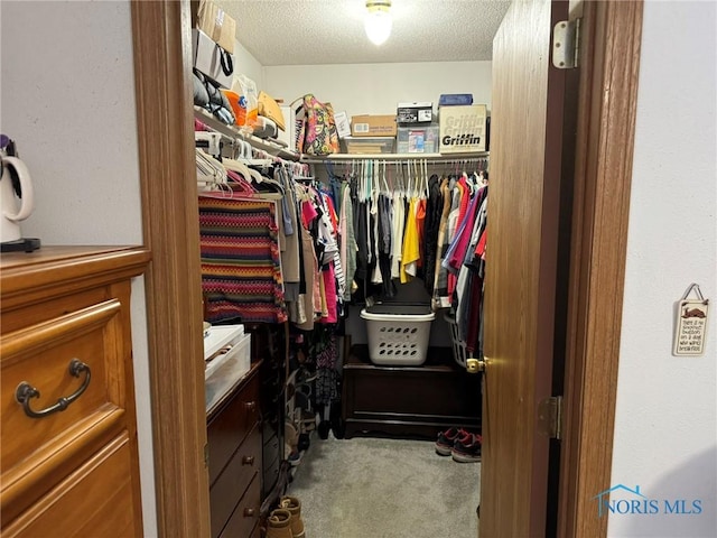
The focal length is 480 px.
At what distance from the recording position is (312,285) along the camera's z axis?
2252 mm

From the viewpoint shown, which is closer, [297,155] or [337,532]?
[337,532]

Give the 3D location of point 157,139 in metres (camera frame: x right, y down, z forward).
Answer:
(-0.34, -0.22, 0.81)

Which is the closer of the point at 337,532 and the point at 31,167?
the point at 31,167

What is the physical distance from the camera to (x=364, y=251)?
312 cm

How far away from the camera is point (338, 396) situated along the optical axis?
133 inches

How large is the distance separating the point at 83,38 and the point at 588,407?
108cm

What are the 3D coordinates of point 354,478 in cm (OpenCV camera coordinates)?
(-2, 118, 273)

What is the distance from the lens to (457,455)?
2.90 m

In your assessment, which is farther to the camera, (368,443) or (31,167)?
(368,443)

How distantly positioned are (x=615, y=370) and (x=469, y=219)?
1823mm

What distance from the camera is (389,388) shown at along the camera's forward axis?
10.5 ft

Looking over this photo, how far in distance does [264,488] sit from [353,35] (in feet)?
8.26

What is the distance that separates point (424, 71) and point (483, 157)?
0.78m

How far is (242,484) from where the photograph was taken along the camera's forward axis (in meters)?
1.75

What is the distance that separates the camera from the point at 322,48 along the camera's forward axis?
314 centimetres

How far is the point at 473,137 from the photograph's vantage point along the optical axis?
10.2 feet

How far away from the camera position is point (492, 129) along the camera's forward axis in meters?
1.54

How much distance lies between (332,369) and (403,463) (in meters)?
0.76

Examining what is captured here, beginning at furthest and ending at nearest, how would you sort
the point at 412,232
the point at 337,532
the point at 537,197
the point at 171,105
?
1. the point at 412,232
2. the point at 337,532
3. the point at 537,197
4. the point at 171,105

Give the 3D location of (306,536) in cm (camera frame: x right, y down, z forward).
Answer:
(-24, 123, 223)

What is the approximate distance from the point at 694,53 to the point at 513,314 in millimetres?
651

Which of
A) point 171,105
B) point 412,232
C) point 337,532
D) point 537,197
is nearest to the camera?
point 171,105
